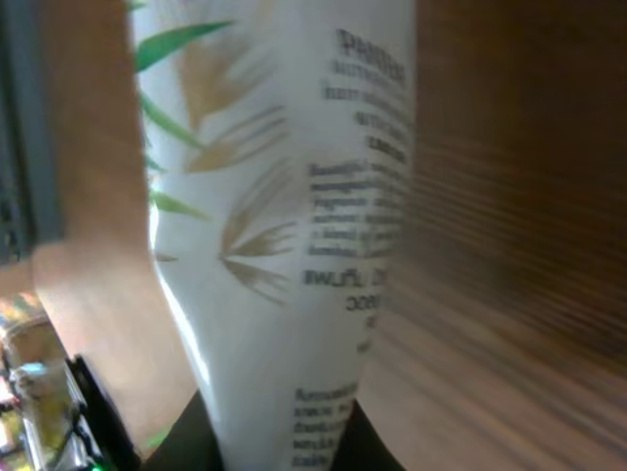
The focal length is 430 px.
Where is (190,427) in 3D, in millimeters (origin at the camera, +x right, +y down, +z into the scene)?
(-19, 30, 65)

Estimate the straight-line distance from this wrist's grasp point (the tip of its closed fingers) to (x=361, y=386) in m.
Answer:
0.070

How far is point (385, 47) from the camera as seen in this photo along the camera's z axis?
0.070 m

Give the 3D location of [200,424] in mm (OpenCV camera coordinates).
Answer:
(-18, 30, 66)

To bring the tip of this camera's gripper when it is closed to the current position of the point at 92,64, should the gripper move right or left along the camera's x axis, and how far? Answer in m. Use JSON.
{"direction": "left", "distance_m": 0.157}

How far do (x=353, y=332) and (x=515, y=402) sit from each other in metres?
0.070

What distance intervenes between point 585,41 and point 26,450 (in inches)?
101.43

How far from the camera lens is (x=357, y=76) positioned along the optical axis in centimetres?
6.7

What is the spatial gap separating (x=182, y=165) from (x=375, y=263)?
0.036 m

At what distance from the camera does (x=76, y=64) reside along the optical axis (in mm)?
330

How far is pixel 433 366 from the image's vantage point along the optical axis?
0.429 feet

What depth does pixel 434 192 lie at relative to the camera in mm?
119

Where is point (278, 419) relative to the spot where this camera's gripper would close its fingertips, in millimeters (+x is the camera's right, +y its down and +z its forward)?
(5, -6, -28)

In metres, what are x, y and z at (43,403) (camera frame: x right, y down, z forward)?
(-1.293, 0.807, 1.898)

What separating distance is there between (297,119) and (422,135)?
2.42 inches

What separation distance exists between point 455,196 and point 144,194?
219 mm

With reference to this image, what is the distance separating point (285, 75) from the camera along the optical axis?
0.065 metres

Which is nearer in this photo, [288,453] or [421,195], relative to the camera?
[288,453]

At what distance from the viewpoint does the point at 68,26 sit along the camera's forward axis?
1.080ft

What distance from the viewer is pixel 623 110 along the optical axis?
0.087 meters

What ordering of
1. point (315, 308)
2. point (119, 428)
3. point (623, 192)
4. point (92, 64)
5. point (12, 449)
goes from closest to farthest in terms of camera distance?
point (315, 308) → point (623, 192) → point (92, 64) → point (119, 428) → point (12, 449)

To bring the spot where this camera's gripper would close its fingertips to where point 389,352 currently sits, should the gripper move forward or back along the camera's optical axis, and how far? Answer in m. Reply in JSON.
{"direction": "forward", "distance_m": 0.048}

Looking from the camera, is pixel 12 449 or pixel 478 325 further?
pixel 12 449

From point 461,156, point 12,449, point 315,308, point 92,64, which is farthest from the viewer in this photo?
point 12,449

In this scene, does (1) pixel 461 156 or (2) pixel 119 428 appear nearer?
(1) pixel 461 156

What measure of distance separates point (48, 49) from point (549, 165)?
17.94 inches

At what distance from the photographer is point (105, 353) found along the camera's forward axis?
44.5 centimetres
